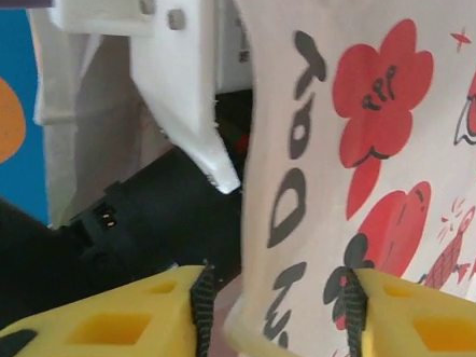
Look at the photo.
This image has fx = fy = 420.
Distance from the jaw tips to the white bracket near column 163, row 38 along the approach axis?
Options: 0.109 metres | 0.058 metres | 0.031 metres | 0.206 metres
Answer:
0.058 metres
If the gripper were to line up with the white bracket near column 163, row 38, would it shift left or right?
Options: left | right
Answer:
left
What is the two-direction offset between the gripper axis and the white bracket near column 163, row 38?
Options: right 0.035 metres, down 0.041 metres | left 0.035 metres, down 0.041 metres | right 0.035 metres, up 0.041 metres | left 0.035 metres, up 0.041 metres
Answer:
left 0.035 metres, up 0.041 metres
